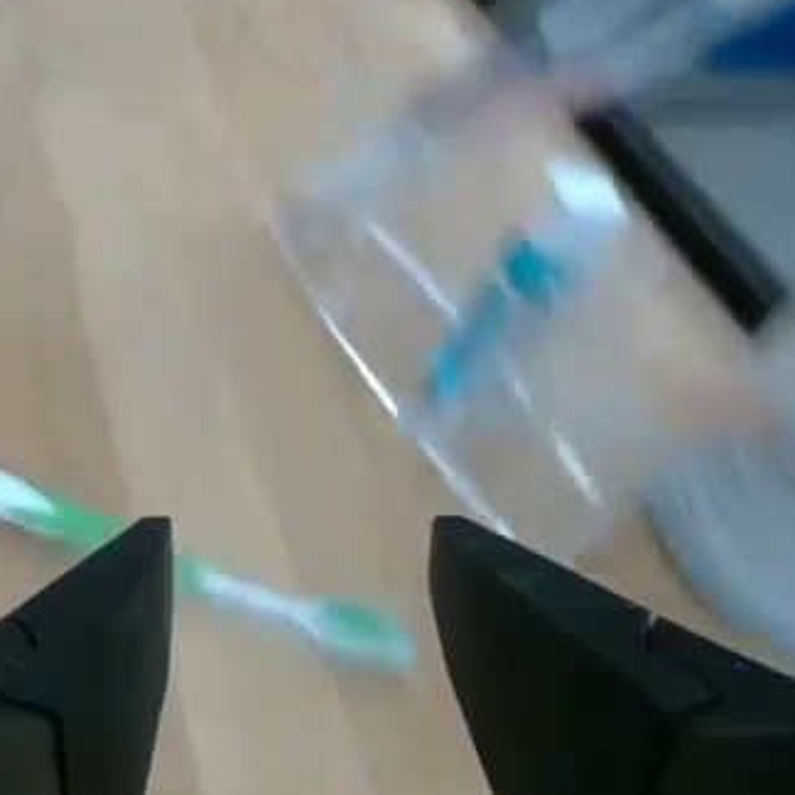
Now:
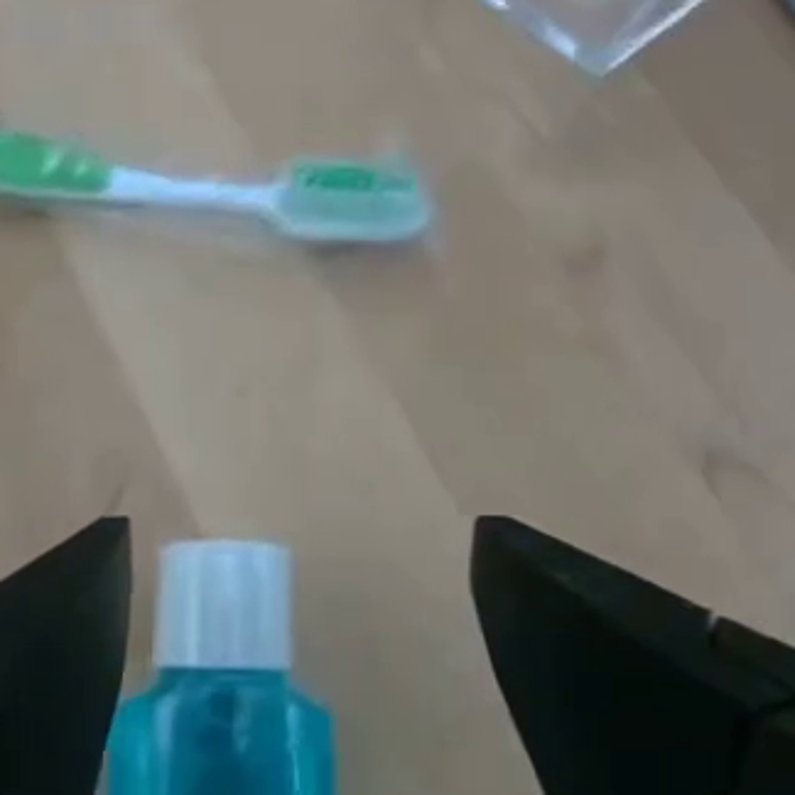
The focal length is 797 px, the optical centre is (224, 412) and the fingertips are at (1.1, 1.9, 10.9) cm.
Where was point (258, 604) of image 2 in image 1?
out of view
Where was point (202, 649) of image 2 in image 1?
out of view
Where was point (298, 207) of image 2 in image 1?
[327, 627]
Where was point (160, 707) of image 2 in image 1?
out of view
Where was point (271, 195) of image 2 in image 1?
[310, 614]
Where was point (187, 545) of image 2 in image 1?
out of view
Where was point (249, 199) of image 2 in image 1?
[295, 614]
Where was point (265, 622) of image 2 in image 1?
out of view
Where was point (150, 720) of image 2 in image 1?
out of view
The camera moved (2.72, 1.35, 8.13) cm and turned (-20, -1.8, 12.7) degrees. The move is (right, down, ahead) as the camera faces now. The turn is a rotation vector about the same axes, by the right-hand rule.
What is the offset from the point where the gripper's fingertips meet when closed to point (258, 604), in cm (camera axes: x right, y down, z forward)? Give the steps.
Match in image 1: out of view, so can't triangulate
Estimated depth ≈ 12.4 cm
Right of the camera = (x - centre x) × depth / focal length = (258 - 224) × 12.4 / 797 = 0.5 cm
Down from the camera = (y - centre y) × depth / focal length = (604 - 412) × 12.4 / 797 = 3.0 cm
Offset = (right, down, depth) - fingertips = (0.5, 3.0, 12.4) - (1.1, 1.9, 10.9) = (-0.6, 1.1, 1.5) cm
If I closed now, would that point be between the fingertips? maybe
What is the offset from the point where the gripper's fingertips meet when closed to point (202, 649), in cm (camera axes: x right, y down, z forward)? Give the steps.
Match in image 1: out of view, so can't triangulate
Estimated depth ≈ 12.2 cm
Right of the camera = (x - centre x) × depth / focal length = (202 - 224) × 12.2 / 797 = -0.3 cm
Down from the camera = (y - centre y) × depth / focal length = (649 - 412) × 12.2 / 797 = 3.6 cm
Offset = (right, down, depth) - fingertips = (-0.3, 3.6, 12.2) - (1.1, 1.9, 10.9) = (-1.4, 1.7, 1.3) cm
If I closed now, would that point be between the fingertips? no
